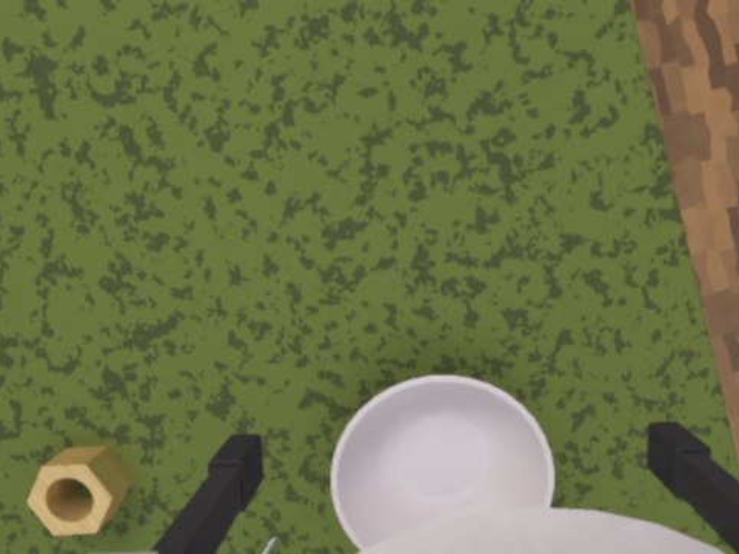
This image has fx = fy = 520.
Q: In this picture, how far from the camera is the nut @ x=68, y=502?
(1) 9.1cm (2) 16.5cm (3) 29.9cm (4) 5.0cm
A: 3
Q: Compute the depth of the bowl @ x=436, y=457 in camera coordinates.
(1) 28.3cm (2) 49.5cm
A: 1
Q: I want to know how far the surface at x=387, y=99 is from the camera.
(1) 26.1cm (2) 50.7cm (3) 98.6cm
A: 1
Q: What's the depth of the surface at x=154, y=407 in this frame?
(1) 20.1cm (2) 43.5cm (3) 29.6cm
A: 3
